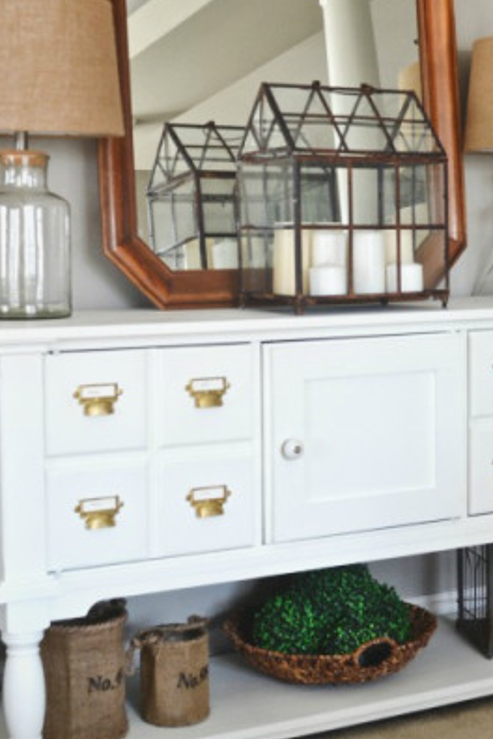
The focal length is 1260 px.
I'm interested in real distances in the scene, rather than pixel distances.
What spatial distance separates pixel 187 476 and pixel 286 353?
0.92 ft

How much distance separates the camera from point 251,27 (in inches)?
101

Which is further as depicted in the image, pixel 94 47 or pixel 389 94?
pixel 389 94

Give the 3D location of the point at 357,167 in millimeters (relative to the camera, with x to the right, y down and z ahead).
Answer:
(224, -408, 2515)

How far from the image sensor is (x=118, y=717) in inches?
89.1

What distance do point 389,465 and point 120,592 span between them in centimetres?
56

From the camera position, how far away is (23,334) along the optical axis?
201 cm

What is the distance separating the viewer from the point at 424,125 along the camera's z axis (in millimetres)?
2728

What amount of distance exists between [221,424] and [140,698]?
556 mm

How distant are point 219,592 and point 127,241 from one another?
0.79m

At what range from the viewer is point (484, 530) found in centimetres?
247

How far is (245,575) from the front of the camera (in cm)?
225

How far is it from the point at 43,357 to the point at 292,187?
0.66 metres

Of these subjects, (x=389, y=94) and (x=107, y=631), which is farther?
(x=389, y=94)

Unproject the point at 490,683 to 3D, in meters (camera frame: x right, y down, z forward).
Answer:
(0.48, 0.62, 2.52)

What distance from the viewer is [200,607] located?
270cm

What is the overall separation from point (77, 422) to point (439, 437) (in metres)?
0.72

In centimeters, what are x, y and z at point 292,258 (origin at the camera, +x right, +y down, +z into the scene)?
(9, -21, 240)

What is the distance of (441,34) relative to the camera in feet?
9.03

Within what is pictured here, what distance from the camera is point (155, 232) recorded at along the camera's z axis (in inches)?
98.8
